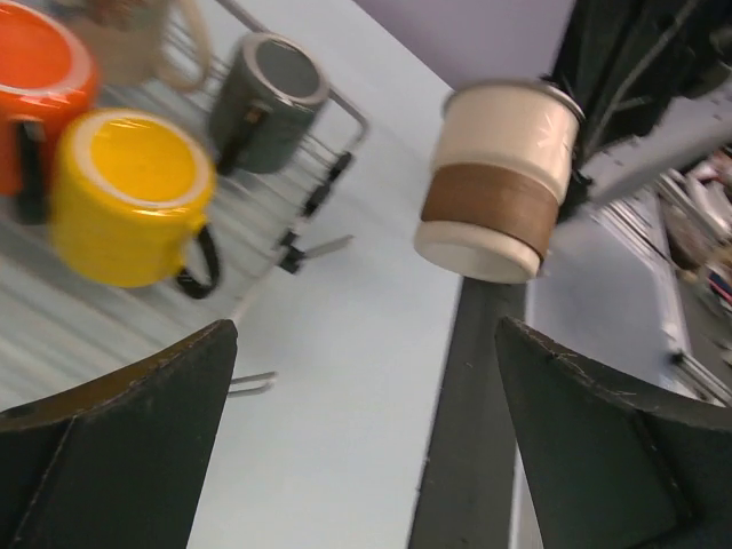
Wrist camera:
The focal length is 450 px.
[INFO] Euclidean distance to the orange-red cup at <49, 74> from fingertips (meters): 0.25
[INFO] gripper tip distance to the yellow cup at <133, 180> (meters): 0.18
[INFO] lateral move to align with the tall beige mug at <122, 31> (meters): 0.18 left
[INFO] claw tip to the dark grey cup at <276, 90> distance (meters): 0.26
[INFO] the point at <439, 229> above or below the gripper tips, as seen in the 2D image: above
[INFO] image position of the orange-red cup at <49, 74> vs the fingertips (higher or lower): higher
